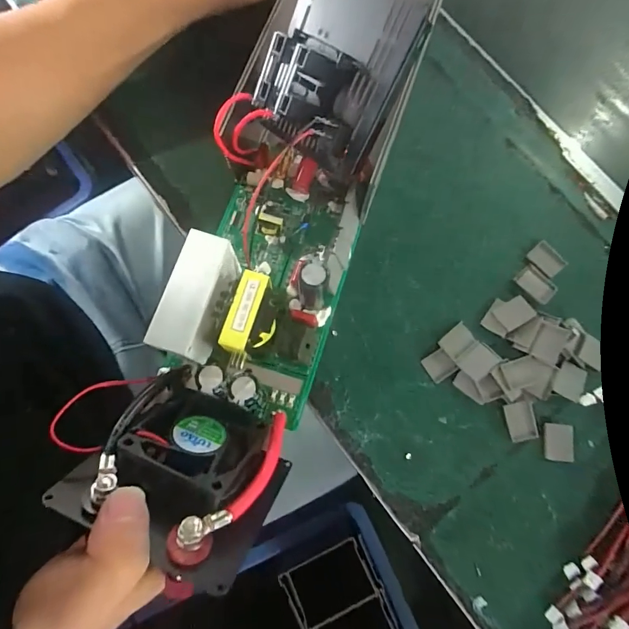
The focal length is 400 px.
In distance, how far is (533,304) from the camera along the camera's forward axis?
0.926ft

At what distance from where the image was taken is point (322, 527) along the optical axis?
0.538 meters

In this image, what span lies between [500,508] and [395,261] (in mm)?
179

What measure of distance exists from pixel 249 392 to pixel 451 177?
8.52 inches

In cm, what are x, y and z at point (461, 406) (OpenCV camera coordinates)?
(10.0, 6.2, 27.2)

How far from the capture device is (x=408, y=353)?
280 mm

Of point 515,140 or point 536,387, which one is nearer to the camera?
point 536,387

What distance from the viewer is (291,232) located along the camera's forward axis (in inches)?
11.11

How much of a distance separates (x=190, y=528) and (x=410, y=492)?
14.4 cm

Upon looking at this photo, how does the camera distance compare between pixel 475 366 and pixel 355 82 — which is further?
pixel 475 366

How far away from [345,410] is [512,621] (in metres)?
0.162

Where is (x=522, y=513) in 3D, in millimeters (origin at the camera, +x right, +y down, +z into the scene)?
(135, 129, 260)

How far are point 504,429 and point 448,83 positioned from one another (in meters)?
0.265

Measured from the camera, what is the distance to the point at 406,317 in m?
0.285

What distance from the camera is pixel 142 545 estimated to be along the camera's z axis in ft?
0.563

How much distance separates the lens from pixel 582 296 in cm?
28.1

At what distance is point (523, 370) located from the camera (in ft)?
0.879

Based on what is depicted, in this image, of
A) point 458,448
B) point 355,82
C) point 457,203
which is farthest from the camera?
point 457,203

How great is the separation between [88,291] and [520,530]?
455 millimetres

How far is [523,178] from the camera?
0.307m

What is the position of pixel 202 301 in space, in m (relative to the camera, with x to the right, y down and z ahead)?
(-0.063, -0.007, 0.225)

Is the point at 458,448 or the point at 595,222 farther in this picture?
the point at 595,222

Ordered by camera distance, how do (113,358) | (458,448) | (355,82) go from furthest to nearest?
(113,358) > (458,448) > (355,82)
